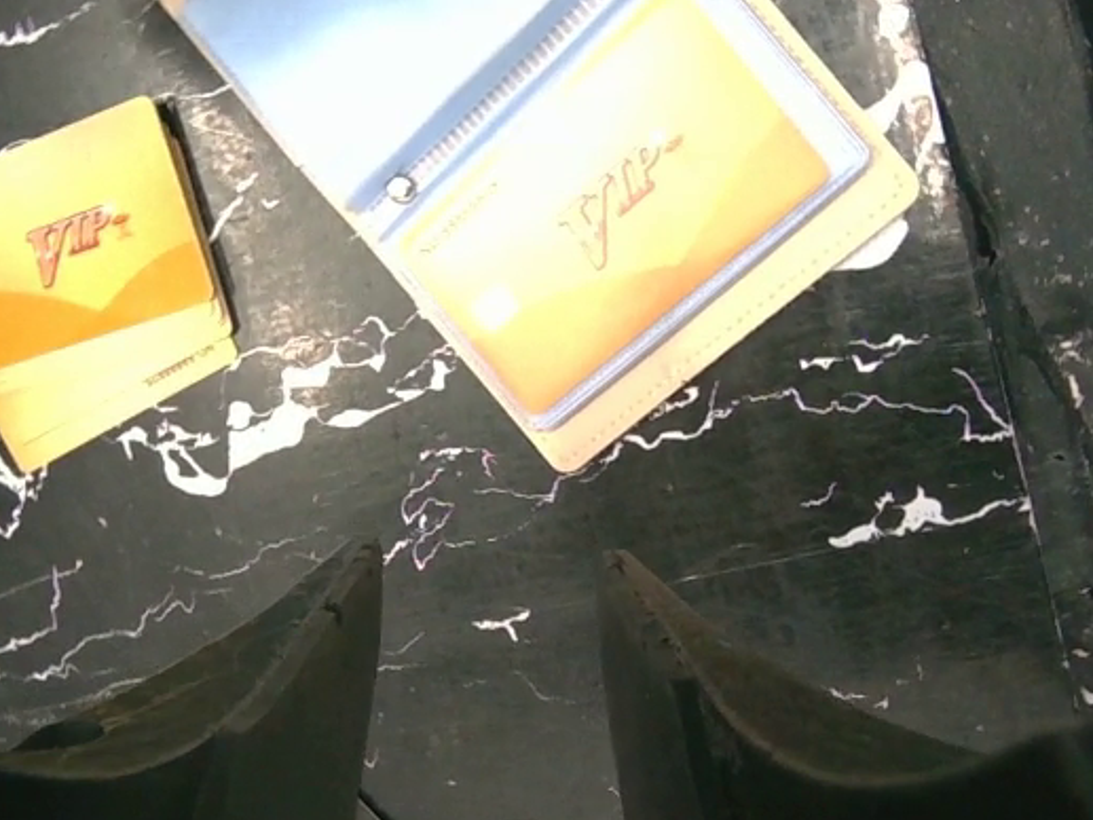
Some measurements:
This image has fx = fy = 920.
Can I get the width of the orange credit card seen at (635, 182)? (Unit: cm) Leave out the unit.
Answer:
5.6
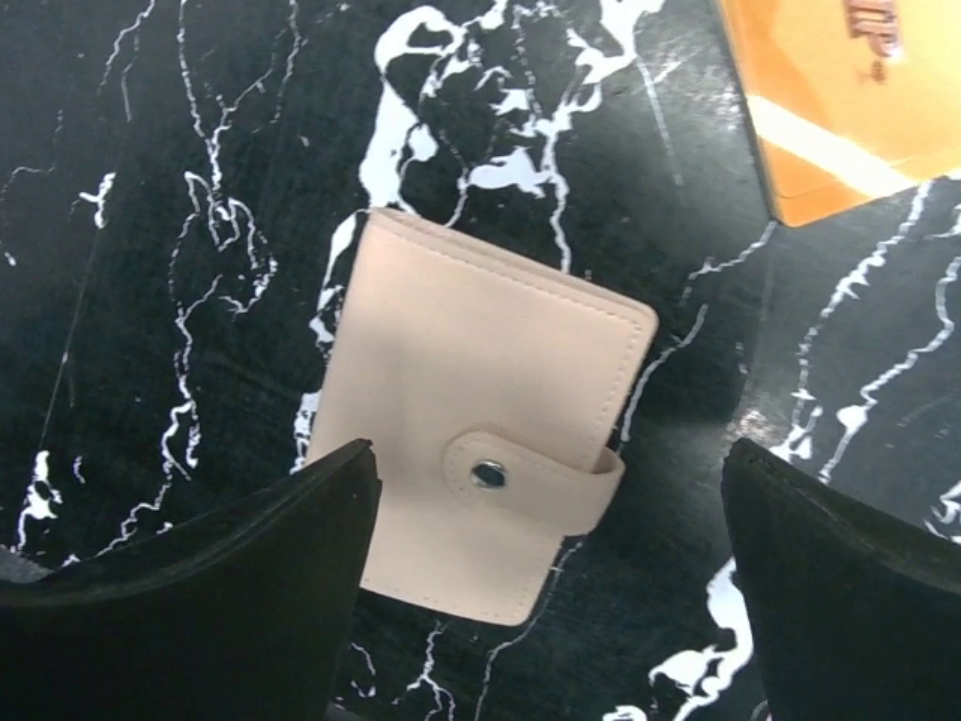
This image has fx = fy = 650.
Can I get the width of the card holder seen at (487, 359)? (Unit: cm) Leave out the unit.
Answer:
8.4
